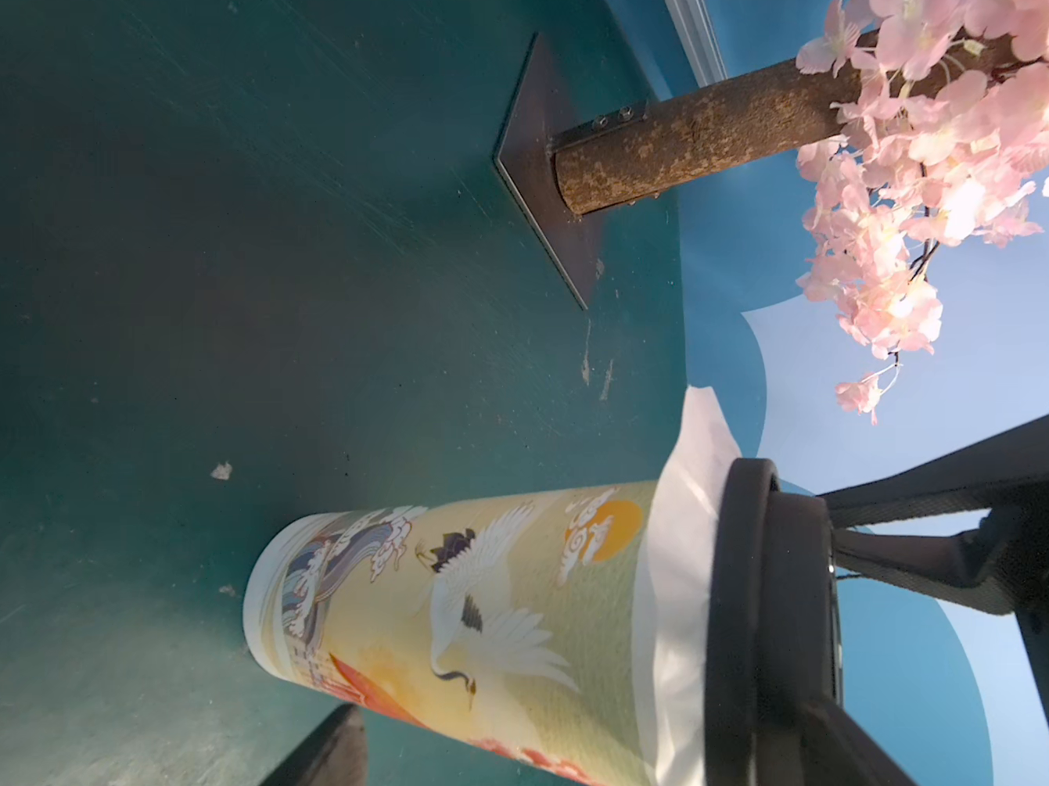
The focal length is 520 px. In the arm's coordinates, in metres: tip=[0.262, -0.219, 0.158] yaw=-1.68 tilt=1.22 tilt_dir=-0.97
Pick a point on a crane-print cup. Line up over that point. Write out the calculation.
Crane-print cup: at (487, 615)
Going straight down, the gripper lands at: (145, 616)
Gap right in the image ≈ 0.022 m
Gap up in the image ≈ 0.005 m
Image right, in the arm's axes = (cos(yaw), sin(yaw)) = (cos(-1.68), sin(-1.68)) = (-0.109, -0.994)
Image up, in the arm's axes = (-sin(yaw), cos(yaw)) = (0.994, -0.109)
Move = gap right × image right + gap up × image up = 0.022 × (-0.109, -0.994) + 0.005 × (0.994, -0.109) = (0.003, -0.022) m
Target = tip + move = (0.262, -0.219) + (0.003, -0.022) = (0.265, -0.241) m
Distance to move = √(0.003² + (-0.022)²) = 0.022 m
Lined up before moving (within 0.02 m)? 0.022 ≥ 0.02, so no
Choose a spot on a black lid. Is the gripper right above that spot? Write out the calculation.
Black lid: at (746, 632)
Going straight down, the gripper lands at: (145, 616)
Gap right in the image ≈ 0.018 m
Gap up in the image ≈ 0.008 m, ignoring height (the point only appears below the landing spot because of the viewpoint)
Image right, in the arm's axes = (cos(yaw), sin(yaw)) = (cos(-1.68), sin(-1.68)) = (-0.109, -0.994)
Image up, in the arm's axes = (-sin(yaw), cos(yaw)) = (0.994, -0.109)
Move = gap right × image right + gap up × image up = 0.018 × (-0.109, -0.994) + 0.008 × (0.994, -0.109) = (0.006, -0.019) m
Target = tip + move = (0.262, -0.219) + (0.006, -0.019) = (0.268, -0.238) m
Distance to move = √(0.006² + (-0.019)²) = 0.01992 m
Lined up (within 0.02 m)? 0.01992 < 0.02, so yes
